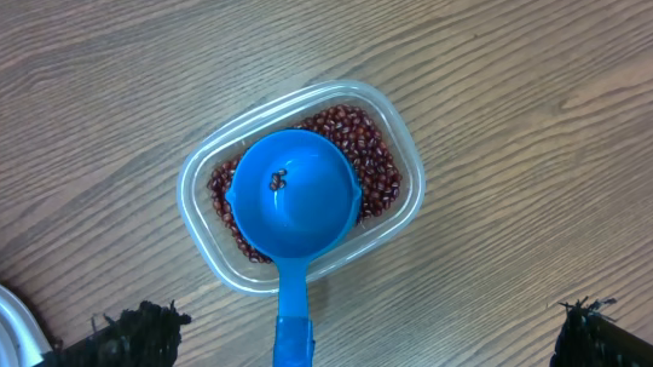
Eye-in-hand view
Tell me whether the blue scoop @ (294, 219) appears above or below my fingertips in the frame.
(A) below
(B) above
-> (B)
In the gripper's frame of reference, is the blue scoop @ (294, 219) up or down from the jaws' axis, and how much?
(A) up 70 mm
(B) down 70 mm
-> (B)
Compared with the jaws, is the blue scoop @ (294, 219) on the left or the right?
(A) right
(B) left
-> (B)
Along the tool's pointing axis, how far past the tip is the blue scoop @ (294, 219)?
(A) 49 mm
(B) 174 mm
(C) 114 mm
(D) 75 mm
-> (B)
